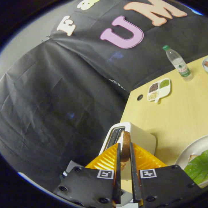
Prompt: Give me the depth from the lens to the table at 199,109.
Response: 20.7 cm.

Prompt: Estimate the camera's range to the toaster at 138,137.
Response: 24.2 cm.

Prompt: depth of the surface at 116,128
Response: 30.0 cm.

